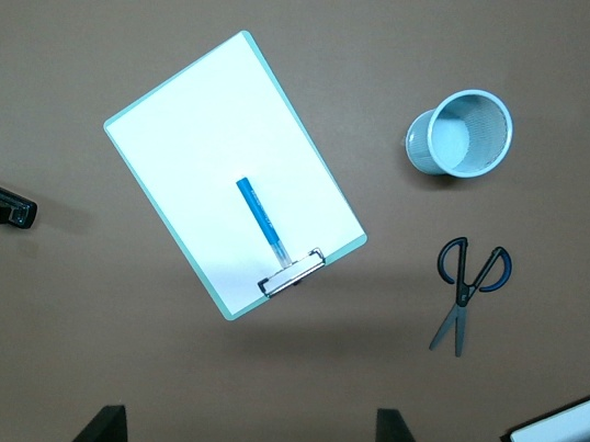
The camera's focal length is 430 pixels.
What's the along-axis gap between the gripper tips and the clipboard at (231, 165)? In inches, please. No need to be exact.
16 in forward.
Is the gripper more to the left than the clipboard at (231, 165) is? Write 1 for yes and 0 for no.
0
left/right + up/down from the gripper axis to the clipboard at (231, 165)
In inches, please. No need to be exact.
2 in left, then 6 in up.
